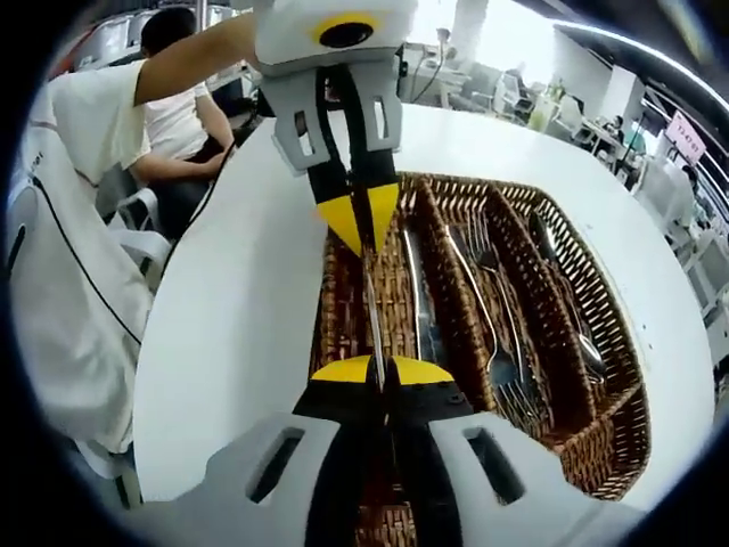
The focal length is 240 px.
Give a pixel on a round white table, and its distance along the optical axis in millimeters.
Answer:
[228,320], 167 millimeters

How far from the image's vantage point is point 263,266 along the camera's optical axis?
20.5cm

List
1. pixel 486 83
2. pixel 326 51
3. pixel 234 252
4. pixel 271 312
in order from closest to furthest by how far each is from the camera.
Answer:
pixel 326 51 < pixel 271 312 < pixel 234 252 < pixel 486 83

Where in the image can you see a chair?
[131,211]

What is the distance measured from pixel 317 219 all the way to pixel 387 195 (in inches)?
4.89

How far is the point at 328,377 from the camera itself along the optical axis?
8.2 centimetres

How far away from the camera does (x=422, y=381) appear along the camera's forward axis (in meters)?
0.08

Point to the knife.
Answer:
(373, 302)

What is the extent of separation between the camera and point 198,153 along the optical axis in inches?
26.46

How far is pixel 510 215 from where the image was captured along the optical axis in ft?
0.68

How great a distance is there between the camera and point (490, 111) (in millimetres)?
2278

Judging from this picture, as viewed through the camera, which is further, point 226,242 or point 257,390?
point 226,242

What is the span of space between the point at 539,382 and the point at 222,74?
2.94 metres

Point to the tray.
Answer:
[621, 438]

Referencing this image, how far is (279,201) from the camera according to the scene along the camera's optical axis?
10.44 inches

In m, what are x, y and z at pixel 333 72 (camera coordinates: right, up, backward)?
(-0.028, 0.113, -0.117)

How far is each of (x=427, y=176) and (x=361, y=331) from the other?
159mm

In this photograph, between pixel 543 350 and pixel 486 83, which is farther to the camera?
pixel 486 83

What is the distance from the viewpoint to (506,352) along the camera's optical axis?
157mm

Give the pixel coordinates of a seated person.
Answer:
[171, 108]

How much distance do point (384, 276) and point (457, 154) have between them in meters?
0.29

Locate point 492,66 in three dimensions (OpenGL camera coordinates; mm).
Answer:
(1532, 2504, -2214)
